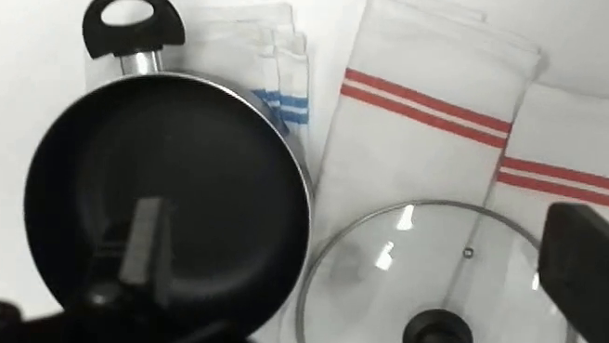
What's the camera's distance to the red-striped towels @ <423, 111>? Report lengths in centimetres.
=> 62.2 centimetres
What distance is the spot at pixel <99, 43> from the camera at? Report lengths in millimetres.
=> 552 millimetres
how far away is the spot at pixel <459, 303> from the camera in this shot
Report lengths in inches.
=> 25.9 inches
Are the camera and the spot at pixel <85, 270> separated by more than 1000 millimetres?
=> no
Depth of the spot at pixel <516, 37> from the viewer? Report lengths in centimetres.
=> 60.9 centimetres
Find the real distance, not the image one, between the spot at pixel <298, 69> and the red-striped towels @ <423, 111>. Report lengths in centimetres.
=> 11.9 centimetres
